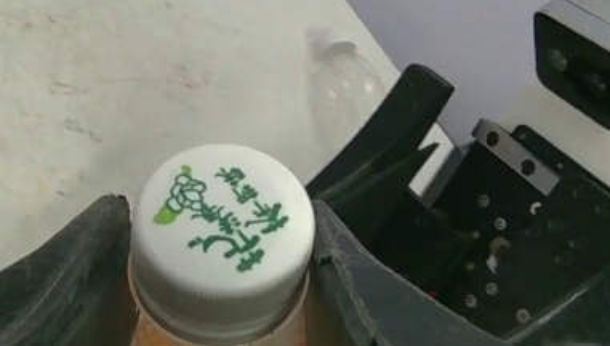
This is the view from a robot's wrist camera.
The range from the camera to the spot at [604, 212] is 9.8 inches.
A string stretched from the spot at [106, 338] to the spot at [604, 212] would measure 7.7 inches.
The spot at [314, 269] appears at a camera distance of 4.3 inches.
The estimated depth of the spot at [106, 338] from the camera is 4.2 inches.
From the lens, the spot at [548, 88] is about 10.5 inches away.
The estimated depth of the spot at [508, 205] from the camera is 10.9 inches.
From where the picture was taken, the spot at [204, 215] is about 4.4 inches away.
